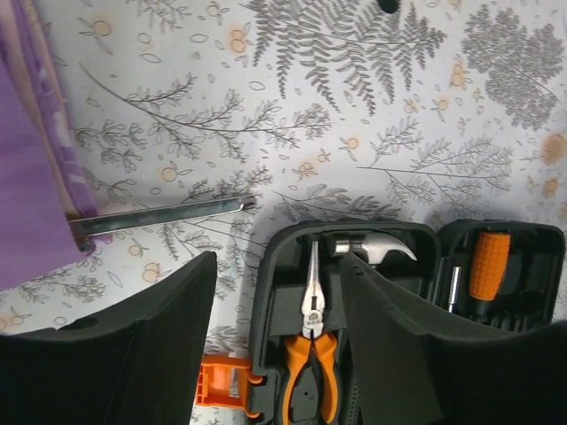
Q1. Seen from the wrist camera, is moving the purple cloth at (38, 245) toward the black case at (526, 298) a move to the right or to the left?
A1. right

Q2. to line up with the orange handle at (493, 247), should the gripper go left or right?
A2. right

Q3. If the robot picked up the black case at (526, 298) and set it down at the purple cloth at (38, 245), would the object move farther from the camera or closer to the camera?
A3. closer

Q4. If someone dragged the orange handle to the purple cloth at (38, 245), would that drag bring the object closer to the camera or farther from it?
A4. closer

